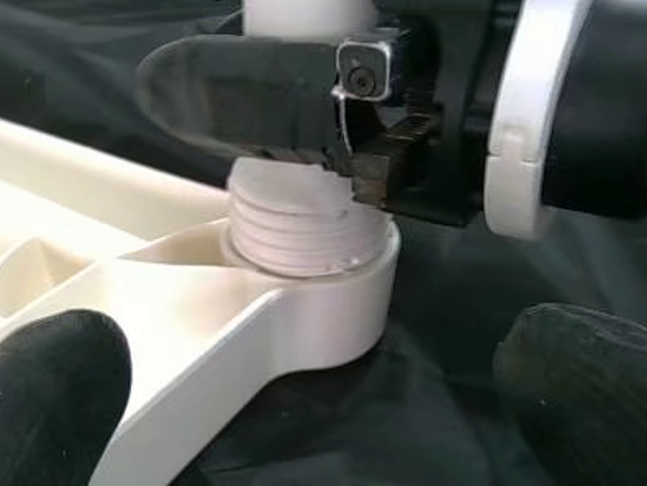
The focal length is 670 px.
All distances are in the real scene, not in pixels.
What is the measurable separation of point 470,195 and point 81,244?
13.1 cm

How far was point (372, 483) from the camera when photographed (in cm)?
17.4

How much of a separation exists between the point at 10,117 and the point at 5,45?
65 millimetres

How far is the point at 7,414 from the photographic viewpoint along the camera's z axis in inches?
2.56

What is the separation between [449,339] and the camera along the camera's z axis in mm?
219

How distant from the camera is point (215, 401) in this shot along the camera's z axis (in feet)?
0.595

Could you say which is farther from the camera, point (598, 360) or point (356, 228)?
point (356, 228)

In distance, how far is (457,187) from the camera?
0.154m

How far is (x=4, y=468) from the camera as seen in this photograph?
0.060m

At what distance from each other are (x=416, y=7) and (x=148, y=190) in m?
0.134

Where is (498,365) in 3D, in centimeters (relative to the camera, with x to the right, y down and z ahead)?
(2.7, 1.9, 10.5)

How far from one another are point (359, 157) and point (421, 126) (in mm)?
15

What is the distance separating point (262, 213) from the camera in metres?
0.193

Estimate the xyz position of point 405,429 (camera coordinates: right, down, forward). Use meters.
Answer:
(0.023, 0.053, 0.189)

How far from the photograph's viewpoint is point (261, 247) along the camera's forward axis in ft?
0.649

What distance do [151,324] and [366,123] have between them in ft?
0.296

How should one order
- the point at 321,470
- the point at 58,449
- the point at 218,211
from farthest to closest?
the point at 218,211 → the point at 321,470 → the point at 58,449

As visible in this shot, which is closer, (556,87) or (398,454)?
(556,87)

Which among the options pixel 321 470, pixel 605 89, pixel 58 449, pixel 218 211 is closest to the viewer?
pixel 58 449

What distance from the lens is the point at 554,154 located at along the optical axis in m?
0.141

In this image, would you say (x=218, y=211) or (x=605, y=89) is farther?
(x=218, y=211)

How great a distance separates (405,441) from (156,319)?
0.265 feet

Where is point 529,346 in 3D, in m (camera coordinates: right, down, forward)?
(0.029, 0.014, 0.095)
